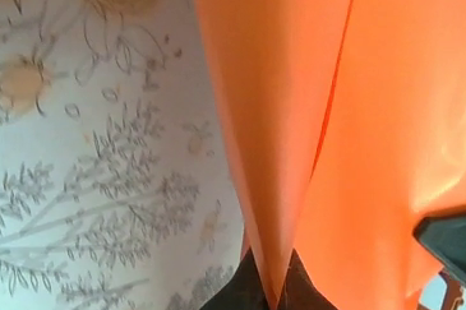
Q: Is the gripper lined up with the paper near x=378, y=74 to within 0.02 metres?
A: no
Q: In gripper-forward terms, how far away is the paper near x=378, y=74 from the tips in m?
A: 0.076 metres
